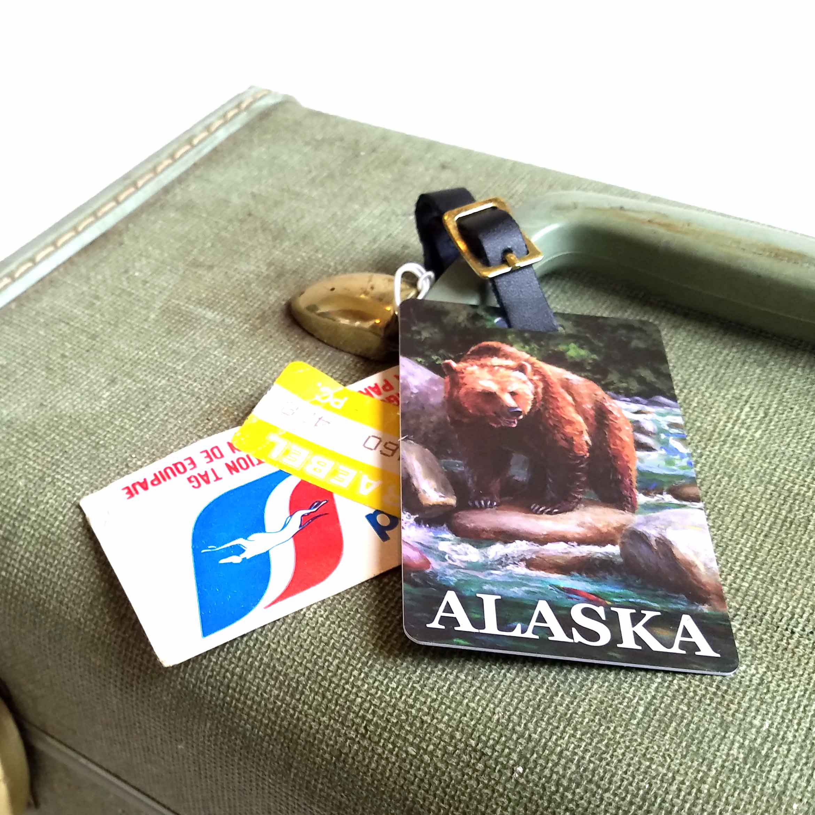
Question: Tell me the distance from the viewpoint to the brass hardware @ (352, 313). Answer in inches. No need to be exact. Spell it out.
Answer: Fourteen inches

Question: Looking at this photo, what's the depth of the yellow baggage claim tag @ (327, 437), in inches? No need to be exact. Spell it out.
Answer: Twelve inches

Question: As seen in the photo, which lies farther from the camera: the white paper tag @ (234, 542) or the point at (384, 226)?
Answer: The point at (384, 226)

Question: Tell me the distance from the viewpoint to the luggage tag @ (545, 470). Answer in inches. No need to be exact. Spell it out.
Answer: Twelve inches

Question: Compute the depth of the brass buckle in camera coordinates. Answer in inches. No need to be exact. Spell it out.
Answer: Thirteen inches

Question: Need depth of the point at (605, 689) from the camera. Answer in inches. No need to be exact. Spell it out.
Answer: Eleven inches

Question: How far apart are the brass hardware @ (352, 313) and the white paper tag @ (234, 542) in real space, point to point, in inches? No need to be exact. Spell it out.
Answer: Three inches

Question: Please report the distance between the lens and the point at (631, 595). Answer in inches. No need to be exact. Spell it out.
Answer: Eleven inches

